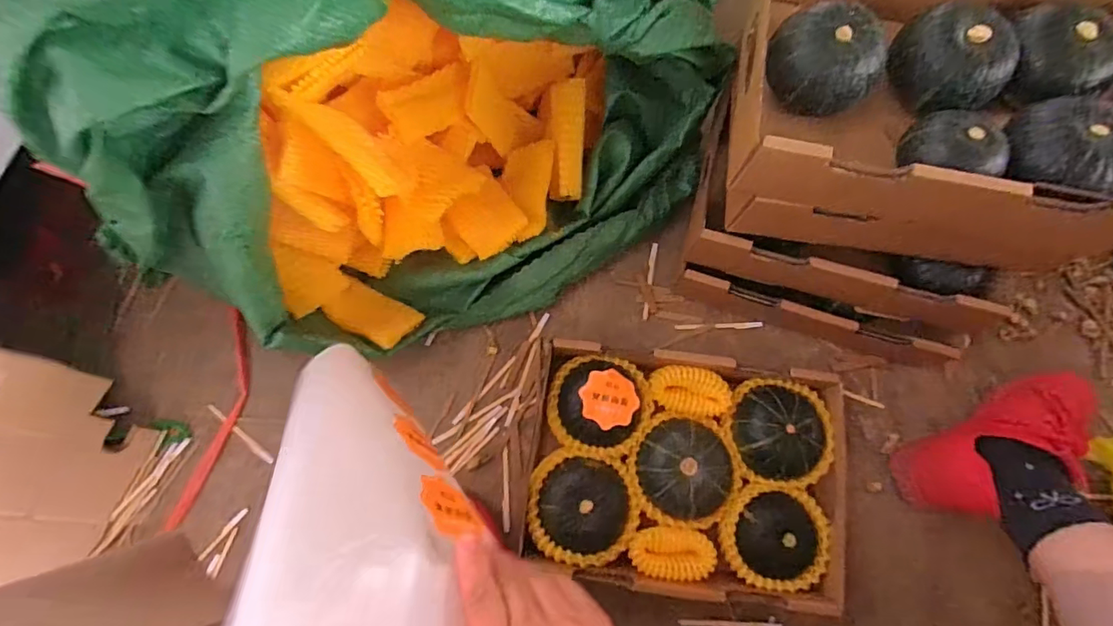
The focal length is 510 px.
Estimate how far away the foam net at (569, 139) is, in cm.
56.8
